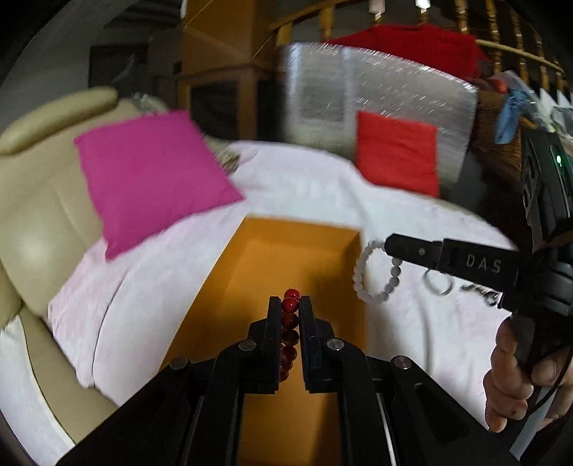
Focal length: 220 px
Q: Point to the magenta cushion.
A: (150, 176)
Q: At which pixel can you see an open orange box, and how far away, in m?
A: (258, 258), 0.38 meters
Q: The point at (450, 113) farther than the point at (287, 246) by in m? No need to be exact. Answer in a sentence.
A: The depth gap between the point at (287, 246) and the farther point at (450, 113) is 0.30 meters.
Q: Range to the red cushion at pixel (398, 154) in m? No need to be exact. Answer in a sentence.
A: The camera depth at the red cushion at pixel (398, 154) is 0.79 meters.
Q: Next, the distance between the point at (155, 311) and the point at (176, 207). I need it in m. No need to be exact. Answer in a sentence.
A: distance from the point at (155, 311) to the point at (176, 207) is roughly 0.25 meters
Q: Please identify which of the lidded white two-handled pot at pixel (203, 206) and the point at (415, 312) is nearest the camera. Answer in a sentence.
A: There isn't a lidded white two-handled pot in this view.
